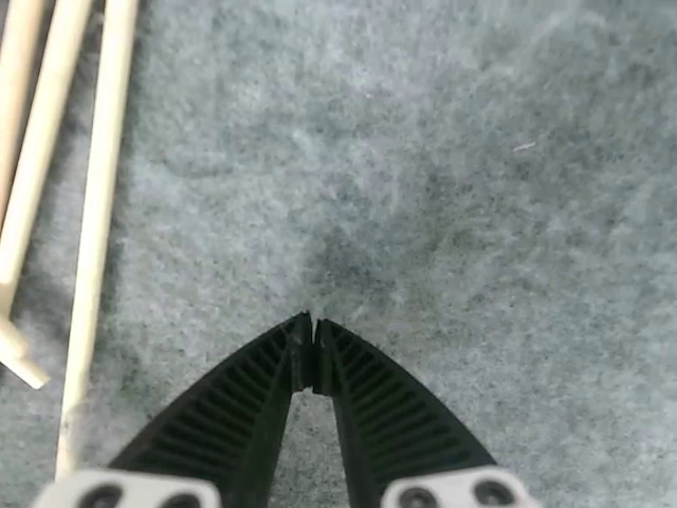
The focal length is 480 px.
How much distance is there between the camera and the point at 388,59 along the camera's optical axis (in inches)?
4.23

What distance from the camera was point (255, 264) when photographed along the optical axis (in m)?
0.12

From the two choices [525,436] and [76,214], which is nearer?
[76,214]

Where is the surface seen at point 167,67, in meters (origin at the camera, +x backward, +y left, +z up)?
(-0.107, 0.041, 0.042)

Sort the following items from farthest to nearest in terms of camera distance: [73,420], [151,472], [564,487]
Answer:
[564,487] > [73,420] > [151,472]

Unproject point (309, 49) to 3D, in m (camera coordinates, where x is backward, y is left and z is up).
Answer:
(-0.107, 0.009, 0.046)

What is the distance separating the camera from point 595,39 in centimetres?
10.6

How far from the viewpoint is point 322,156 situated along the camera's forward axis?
0.11 meters

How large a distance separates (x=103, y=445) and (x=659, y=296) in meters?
0.16

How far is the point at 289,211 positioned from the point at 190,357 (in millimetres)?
50

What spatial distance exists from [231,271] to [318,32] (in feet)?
0.20

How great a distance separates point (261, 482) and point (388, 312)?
0.06 m

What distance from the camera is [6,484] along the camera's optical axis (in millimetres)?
147

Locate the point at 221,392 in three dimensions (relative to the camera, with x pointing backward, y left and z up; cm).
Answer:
(-9.6, 2.5, -2.8)

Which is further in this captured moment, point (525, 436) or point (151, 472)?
point (525, 436)

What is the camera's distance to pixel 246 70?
4.24 inches

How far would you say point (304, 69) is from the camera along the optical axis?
108 mm

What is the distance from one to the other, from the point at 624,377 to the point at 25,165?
164mm

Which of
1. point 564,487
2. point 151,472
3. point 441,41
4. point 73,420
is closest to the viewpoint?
point 151,472

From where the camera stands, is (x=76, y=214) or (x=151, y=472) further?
(x=76, y=214)

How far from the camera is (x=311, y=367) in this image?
118 millimetres

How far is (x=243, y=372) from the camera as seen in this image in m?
0.10

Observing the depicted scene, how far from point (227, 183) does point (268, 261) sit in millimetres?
22
